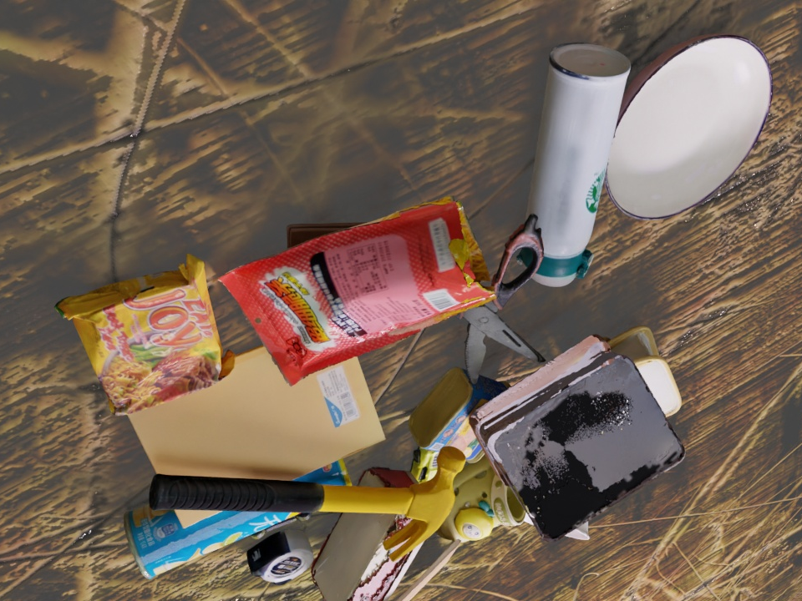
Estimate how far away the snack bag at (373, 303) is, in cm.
63.7
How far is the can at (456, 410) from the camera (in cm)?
86.5
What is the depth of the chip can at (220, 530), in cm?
77.2
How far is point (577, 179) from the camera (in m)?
0.656
